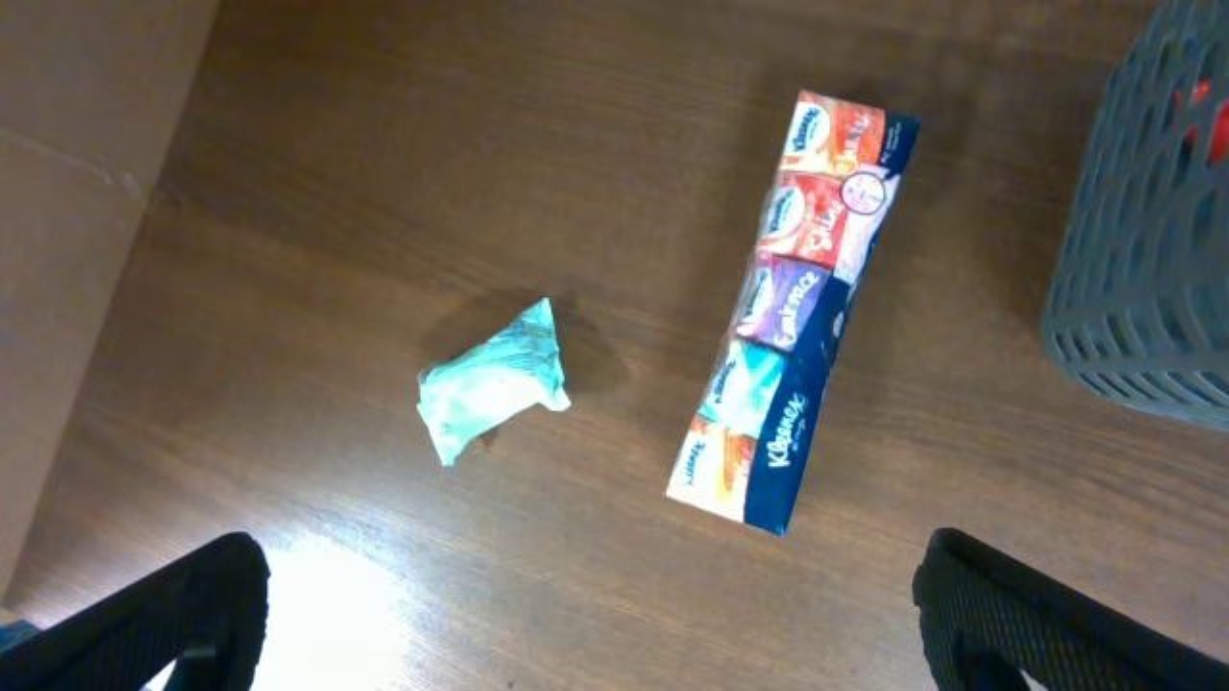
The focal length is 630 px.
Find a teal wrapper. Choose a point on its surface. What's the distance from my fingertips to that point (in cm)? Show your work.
Where the fingertips would meet: pixel (609, 567), depth ≈ 9.5 cm
Teal wrapper: pixel (506, 377), depth ≈ 42.2 cm
Ahead = object depth - fingertip depth = 42.2 - 9.5 = 32.7 cm
Right of the fingertips ≈ -7.3 cm
Down from the fingertips ≈ -1.3 cm
Straight-line distance = sqrt(ahead^2 + right^2 + down^2) = sqrt(32.7^2 + (-7.3)^2 + (-1.3)^2) = 33.5 cm
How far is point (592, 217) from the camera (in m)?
0.467
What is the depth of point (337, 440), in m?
0.491
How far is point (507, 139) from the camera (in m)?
0.489
